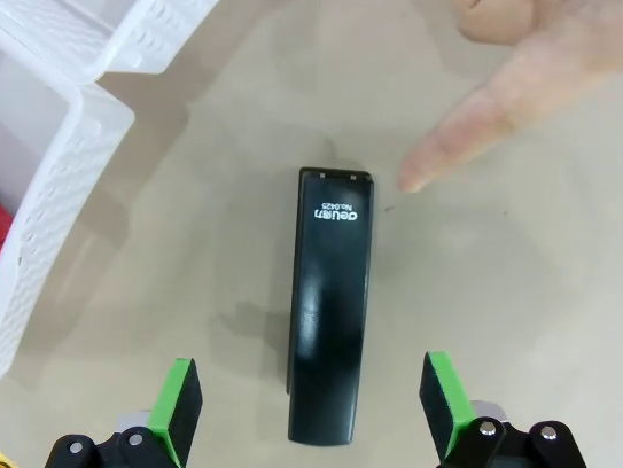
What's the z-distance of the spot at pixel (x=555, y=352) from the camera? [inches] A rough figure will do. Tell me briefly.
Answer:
From the lens, the spot at pixel (x=555, y=352) is about 8 in away.
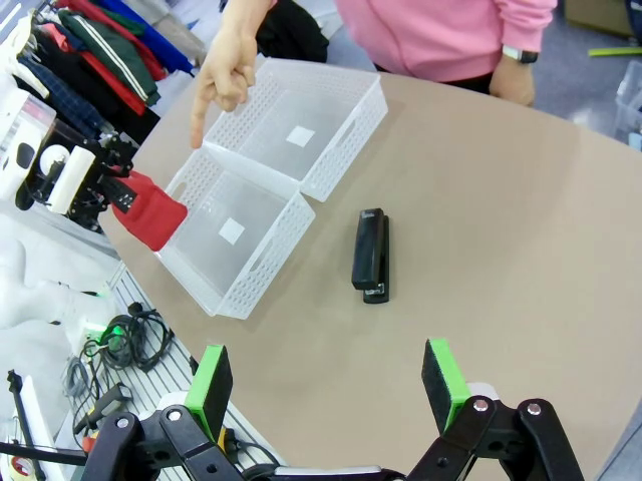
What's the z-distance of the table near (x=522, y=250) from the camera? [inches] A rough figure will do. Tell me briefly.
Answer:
From the lens, the table near (x=522, y=250) is about 15 in away.
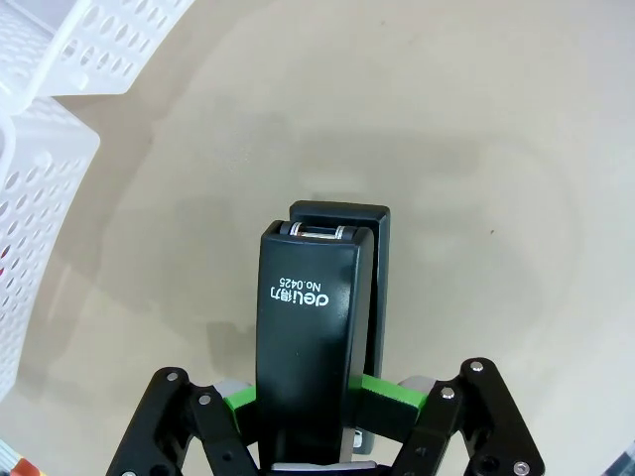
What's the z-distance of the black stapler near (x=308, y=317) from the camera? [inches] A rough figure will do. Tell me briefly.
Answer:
From the lens, the black stapler near (x=308, y=317) is about 3 in away.
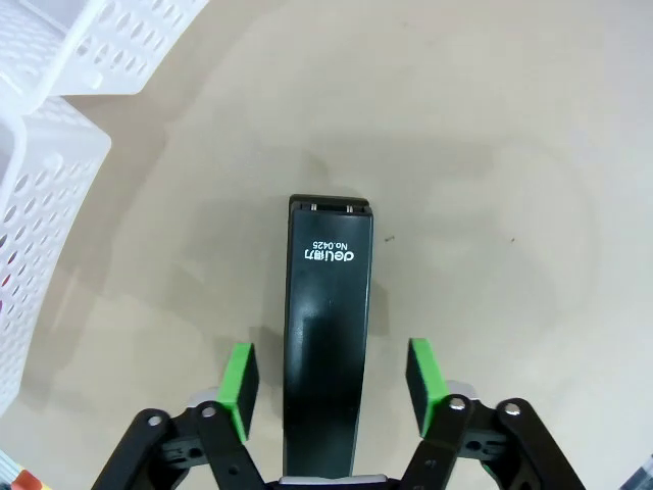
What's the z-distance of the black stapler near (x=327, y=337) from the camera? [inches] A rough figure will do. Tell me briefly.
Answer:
From the lens, the black stapler near (x=327, y=337) is about 5 in away.
